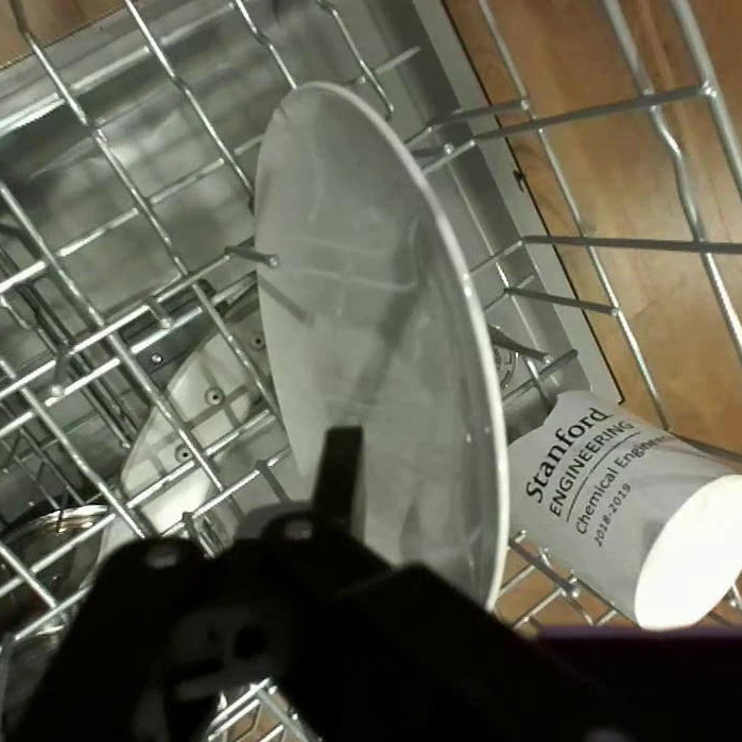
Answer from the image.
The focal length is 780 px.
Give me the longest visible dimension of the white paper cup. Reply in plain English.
It's about 11.3 cm long.
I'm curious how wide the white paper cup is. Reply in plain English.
The white paper cup: about 7.7 cm.
